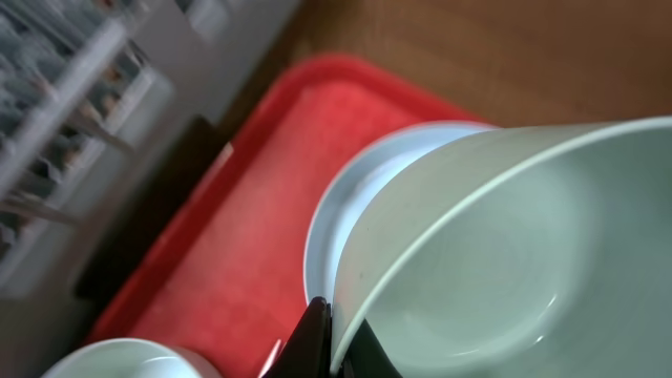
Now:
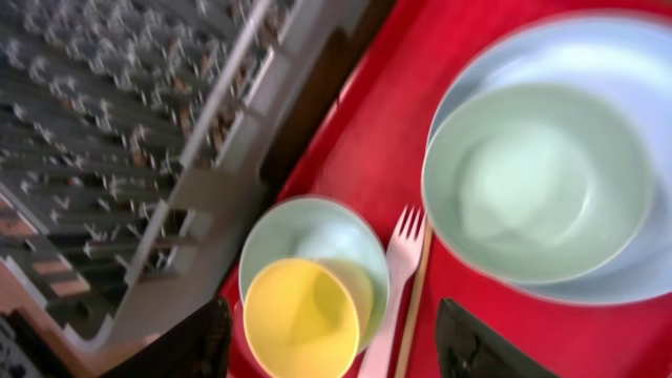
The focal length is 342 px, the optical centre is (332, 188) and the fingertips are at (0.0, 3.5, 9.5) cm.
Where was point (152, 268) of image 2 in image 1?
out of view
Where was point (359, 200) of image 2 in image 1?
[208, 326]
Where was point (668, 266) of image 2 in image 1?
out of view
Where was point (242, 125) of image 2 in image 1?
[45, 232]
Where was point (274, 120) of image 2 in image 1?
[97, 225]
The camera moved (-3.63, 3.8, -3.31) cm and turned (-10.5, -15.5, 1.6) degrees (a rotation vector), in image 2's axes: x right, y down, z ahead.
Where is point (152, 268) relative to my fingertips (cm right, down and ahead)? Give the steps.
Same point in image 1: out of view, so can't triangulate
Depth by eye ≈ 25.6 cm
Right of the camera ≈ -13.6 cm
Down from the camera ≈ 6.1 cm
From the fingertips = (right, down, depth) - fingertips = (-13.6, 6.1, 25.6) - (0.0, 3.5, 9.5) = (-13.6, 2.6, 16.1) cm
Between the fingers? no
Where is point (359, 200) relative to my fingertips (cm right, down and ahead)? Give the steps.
Same point in image 1: (208, 326)
Lens distortion: small
Without the rotation = (208, 326) rotated by (10.5, 15.5, -1.6) degrees = (312, 254)
Parallax in y = 254 - 200 = 54 px
Pixels from centre = 254 - 188 = 66 px
Depth = (focal length * move down - pixels from centre * move ahead) / parallax = (342 * 3.8 - 66 * (-3.31)) / 54 = (1299.6 - (-218.46)) / 54 = 1518.06 / 54 = 28.1 cm
Right of the camera = (x - centre x) * depth / focal length = (359 - 332) * 28.1 / 342 = 2.2 cm
Down from the camera = (y - centre y) * depth / focal length = (200 - 188) * 28.1 / 342 = 1.0 cm
From the fingertips = (right, down, depth) - fingertips = (2.2, 1.0, 28.1) - (0.0, 3.5, 9.5) = (2.2, -2.5, 18.6) cm
Between the fingers? no
